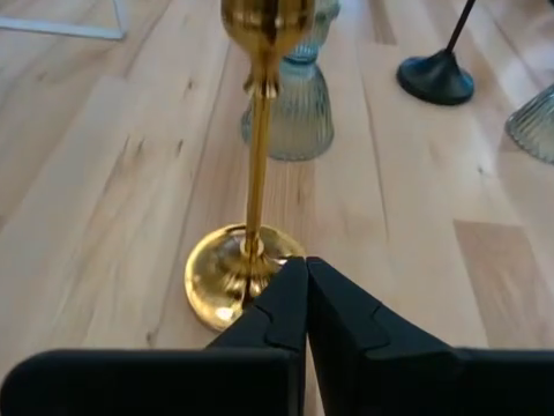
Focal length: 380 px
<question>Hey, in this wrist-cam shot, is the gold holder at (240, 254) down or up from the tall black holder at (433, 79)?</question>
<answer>down</answer>
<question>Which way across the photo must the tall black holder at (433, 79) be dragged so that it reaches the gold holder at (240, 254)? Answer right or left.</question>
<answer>left</answer>
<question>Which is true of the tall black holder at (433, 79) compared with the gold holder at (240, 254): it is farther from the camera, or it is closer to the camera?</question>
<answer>farther</answer>
